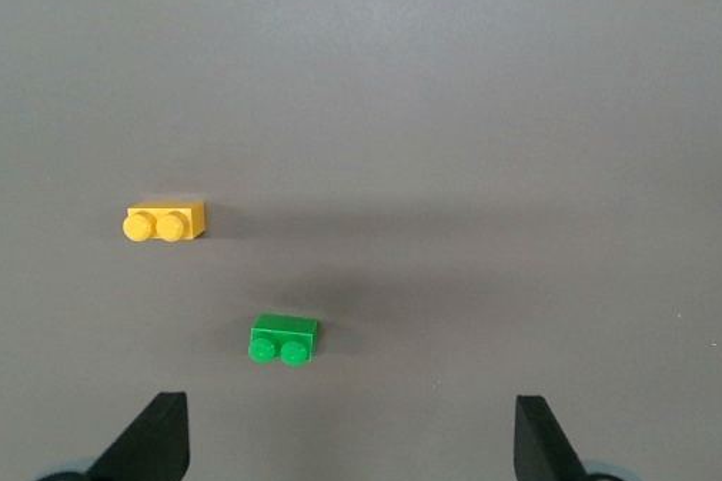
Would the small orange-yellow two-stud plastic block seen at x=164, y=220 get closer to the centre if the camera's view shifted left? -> yes
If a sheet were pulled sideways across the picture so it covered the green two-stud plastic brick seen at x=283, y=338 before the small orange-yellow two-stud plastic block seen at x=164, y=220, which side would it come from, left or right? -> right
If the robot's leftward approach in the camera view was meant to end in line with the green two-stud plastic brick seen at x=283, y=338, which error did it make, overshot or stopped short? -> stopped short
